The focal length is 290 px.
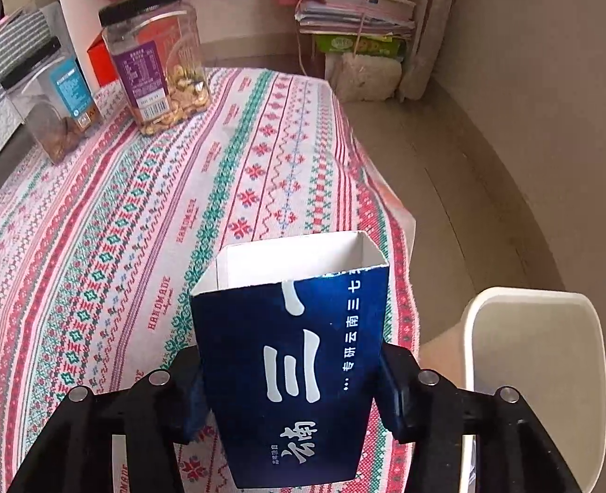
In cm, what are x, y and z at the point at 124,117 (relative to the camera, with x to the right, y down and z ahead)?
(-24.1, -17.6, 30.7)

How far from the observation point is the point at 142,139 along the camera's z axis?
0.926 feet

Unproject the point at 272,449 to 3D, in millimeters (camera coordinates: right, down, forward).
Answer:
(-11, 75, 88)

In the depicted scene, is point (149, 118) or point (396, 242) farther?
point (149, 118)

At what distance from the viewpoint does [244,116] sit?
0.283 m

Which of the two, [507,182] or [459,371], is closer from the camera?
[459,371]

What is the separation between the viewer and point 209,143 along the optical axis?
0.265m

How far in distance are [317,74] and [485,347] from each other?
854mm

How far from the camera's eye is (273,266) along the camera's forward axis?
0.113 m

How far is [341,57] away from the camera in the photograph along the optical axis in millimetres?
667

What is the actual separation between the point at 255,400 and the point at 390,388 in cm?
4.3

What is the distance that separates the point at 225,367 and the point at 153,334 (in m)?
0.123

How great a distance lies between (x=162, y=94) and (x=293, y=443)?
0.322 m

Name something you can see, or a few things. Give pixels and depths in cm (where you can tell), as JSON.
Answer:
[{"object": "white bin", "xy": [534, 367]}, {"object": "open blue carton", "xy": [291, 367], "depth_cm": 8.0}]

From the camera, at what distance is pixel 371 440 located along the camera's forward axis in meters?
0.142

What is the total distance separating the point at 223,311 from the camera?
0.076m

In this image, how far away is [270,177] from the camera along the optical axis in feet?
0.785
